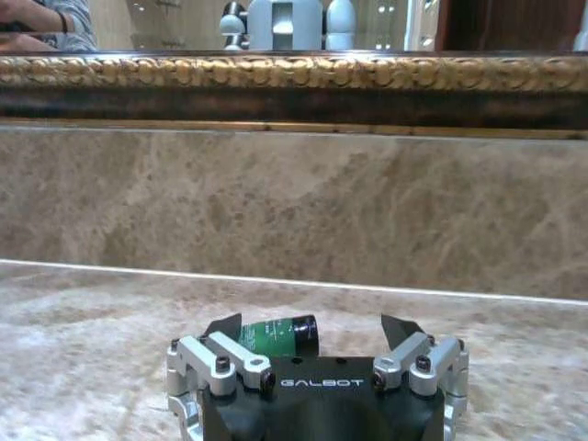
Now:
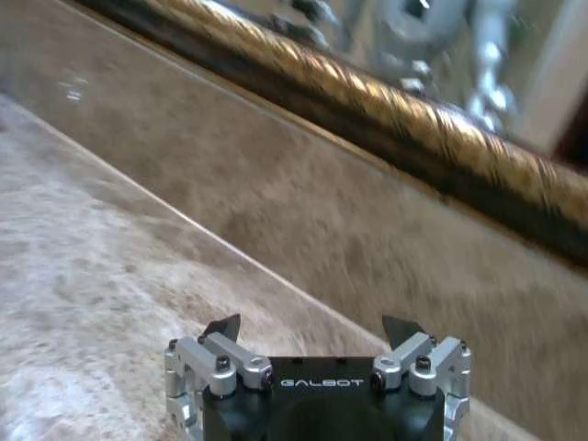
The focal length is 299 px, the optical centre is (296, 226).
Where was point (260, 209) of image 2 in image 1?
[128, 217]
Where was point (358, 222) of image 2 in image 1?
[211, 181]
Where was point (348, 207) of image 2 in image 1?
[199, 172]
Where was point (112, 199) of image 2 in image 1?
out of view
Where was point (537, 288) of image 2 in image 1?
[354, 158]
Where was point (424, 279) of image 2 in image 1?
[275, 200]
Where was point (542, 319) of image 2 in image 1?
[367, 180]
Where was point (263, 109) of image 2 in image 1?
[107, 128]
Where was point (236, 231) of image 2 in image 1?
[114, 252]
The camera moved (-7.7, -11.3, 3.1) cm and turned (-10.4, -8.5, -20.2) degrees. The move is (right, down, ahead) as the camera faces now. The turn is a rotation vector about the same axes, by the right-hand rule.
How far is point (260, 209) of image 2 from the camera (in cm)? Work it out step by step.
Same point in image 1: (128, 217)
Lens distortion: small
With the camera's turn undone = (128, 217) rotated by (10.4, 8.5, 20.2) degrees = (198, 116)
Shift in y = 116 - 209 = -93 px
Pixels from centre = 116 - 226 = -110 px
Depth = (focal length × move down - pixels from centre × move ahead) / shift = (299 × (-11.3) - (-110) × 3.1) / (-93) = (-3378.7 - (-341)) / (-93) = -3037.7 / (-93) = 32.7 cm
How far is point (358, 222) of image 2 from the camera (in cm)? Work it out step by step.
Same point in image 1: (211, 181)
Lens distortion: small, but non-square pixels can throw off triangulation
Depth by eye ≈ 28.9 cm
